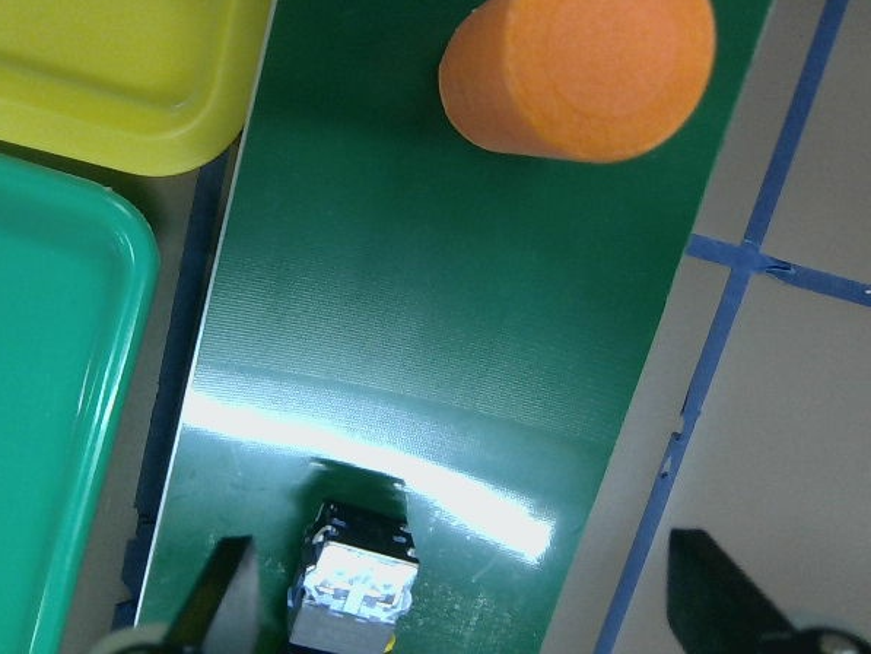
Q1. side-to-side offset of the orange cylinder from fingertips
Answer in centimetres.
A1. 2.2cm to the right.

